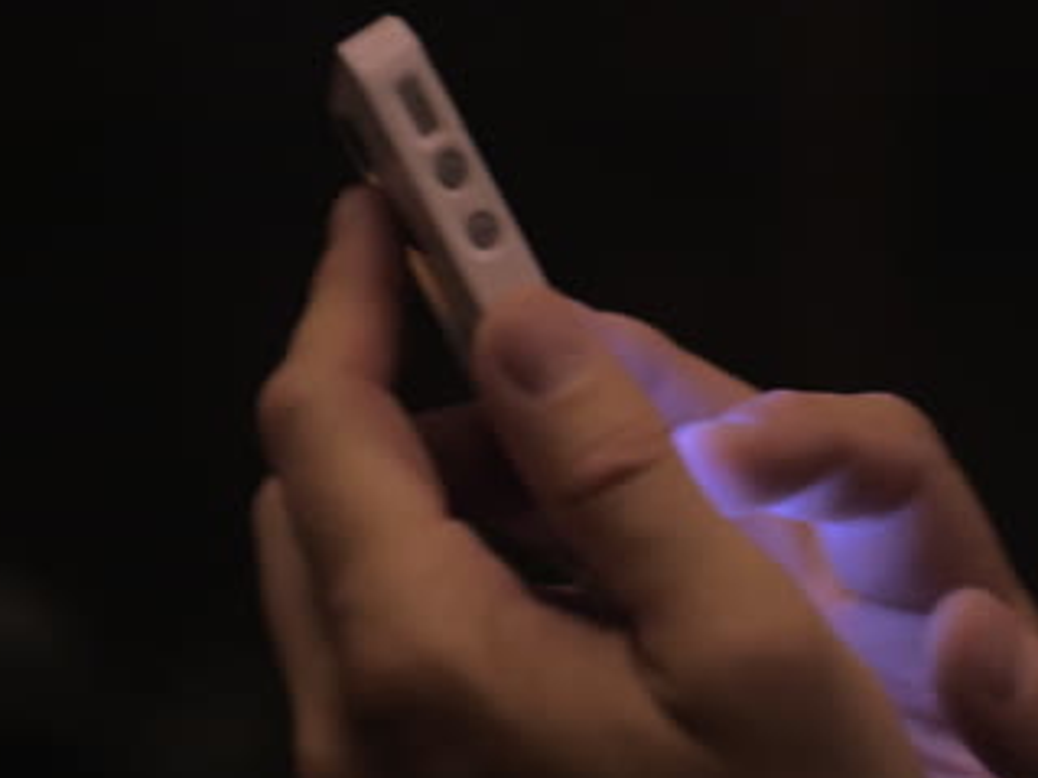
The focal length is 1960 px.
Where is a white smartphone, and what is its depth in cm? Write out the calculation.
Pixel: (427, 177)
Edge pixels: (359, 30), (489, 304)
Apparent span = sqrt((489 - 359)^2 + (304 - 30)^2) = 303 px
True span: about 4.6 cm
Depth = focal length * true span / apparent span = 1960 * 4.6 / 303 = 29.8 cm
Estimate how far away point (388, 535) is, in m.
0.283
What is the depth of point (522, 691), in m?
0.272
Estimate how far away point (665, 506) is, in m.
0.273
